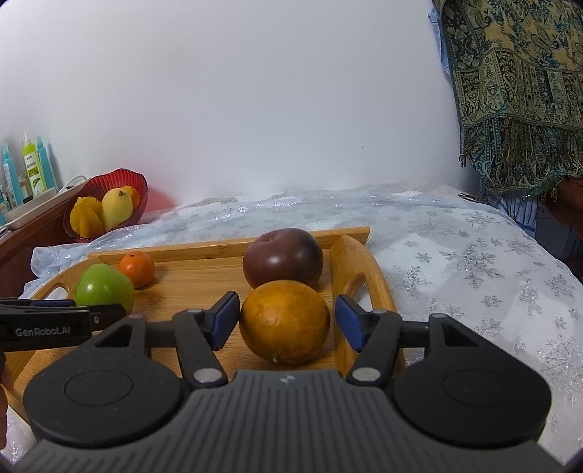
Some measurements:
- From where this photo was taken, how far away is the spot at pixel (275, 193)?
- 24 inches
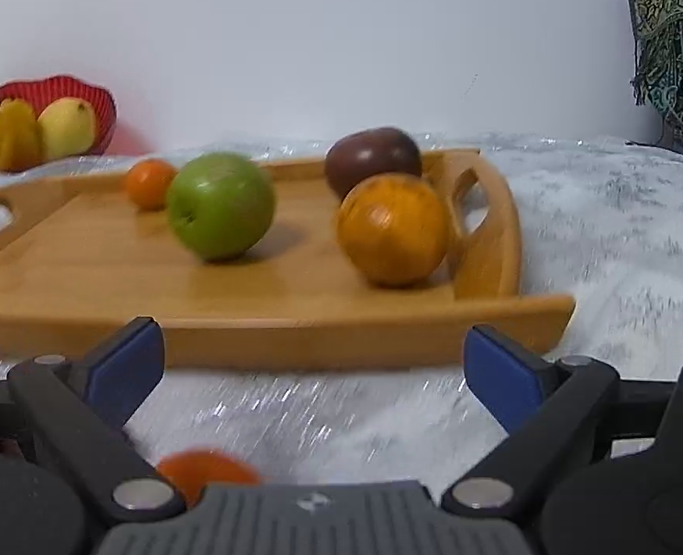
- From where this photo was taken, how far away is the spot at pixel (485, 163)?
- 14 inches
